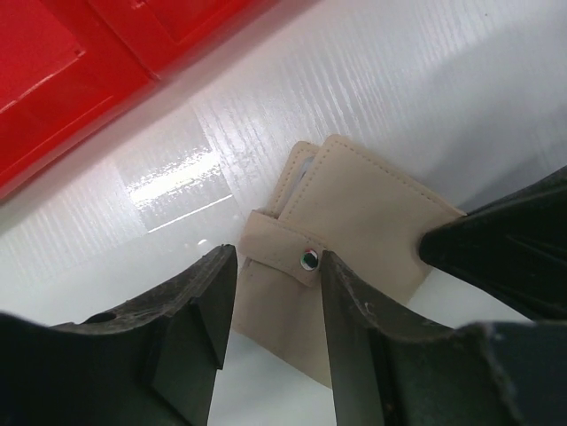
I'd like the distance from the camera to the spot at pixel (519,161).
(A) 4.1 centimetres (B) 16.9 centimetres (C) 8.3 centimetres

(B) 16.9 centimetres

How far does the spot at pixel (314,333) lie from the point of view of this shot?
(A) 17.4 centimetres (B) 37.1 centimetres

(A) 17.4 centimetres

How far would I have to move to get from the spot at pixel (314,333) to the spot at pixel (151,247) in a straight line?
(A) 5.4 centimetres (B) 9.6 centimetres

(B) 9.6 centimetres

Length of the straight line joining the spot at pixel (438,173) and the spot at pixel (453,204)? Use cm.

1.7 centimetres

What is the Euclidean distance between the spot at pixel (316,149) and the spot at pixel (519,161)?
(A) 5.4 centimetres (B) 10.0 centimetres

(B) 10.0 centimetres

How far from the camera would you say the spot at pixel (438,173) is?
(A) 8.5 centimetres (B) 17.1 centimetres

(B) 17.1 centimetres

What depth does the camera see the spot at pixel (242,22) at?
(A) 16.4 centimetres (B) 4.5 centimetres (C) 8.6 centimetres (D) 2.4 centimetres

(A) 16.4 centimetres

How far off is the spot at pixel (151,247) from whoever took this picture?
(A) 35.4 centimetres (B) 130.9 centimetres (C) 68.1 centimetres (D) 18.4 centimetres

(D) 18.4 centimetres

